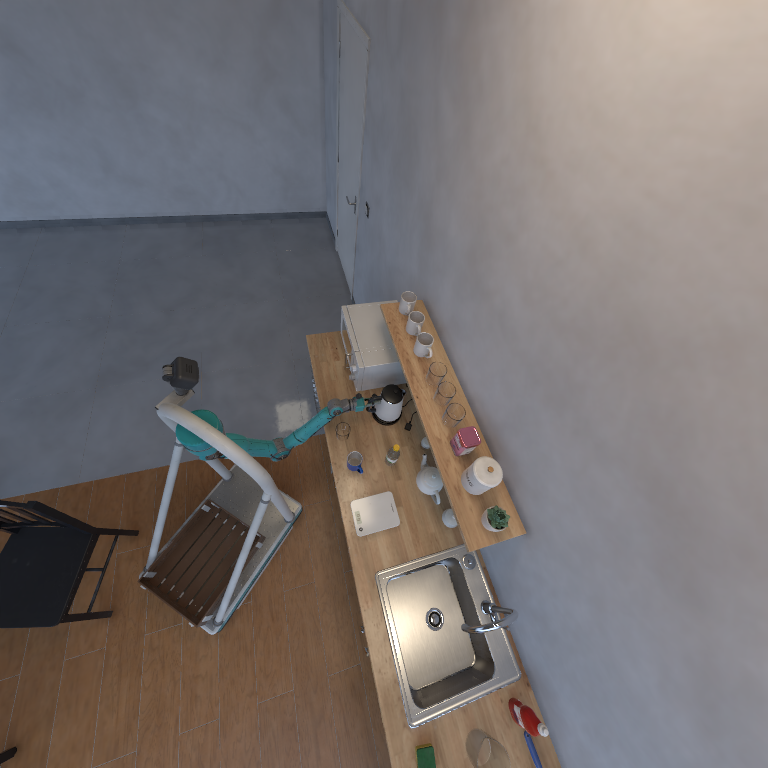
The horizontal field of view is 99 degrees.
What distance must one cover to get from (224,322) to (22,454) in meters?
1.76

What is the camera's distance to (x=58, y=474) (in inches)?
91.57

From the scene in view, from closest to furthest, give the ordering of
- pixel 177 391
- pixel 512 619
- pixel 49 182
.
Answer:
pixel 512 619, pixel 177 391, pixel 49 182

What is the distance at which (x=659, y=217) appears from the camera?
0.62 meters

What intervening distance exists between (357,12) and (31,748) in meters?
4.49

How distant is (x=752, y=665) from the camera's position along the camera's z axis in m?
0.60

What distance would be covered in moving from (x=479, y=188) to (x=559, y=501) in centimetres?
108.1

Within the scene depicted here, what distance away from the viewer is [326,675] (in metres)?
1.96

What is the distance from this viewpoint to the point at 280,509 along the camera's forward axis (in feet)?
5.86

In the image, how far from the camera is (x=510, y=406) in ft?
3.84

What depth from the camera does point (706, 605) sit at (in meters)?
0.66

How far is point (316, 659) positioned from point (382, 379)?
177.3 cm

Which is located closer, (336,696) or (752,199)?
(752,199)

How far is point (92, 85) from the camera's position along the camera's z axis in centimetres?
276.3

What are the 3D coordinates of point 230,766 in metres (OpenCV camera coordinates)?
(-0.817, 2.037, 1.724)

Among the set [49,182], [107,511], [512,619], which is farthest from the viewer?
[49,182]

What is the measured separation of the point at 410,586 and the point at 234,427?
1.85m

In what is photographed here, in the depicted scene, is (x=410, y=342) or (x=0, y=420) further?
(x=0, y=420)

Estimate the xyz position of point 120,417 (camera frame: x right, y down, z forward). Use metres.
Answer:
(-2.111, 0.268, 2.593)

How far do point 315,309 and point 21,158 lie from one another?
3.00 metres

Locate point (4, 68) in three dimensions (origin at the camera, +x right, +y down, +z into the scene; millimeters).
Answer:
(-3003, -2496, 2562)

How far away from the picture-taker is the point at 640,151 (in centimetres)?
63.7

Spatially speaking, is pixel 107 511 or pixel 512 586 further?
pixel 107 511
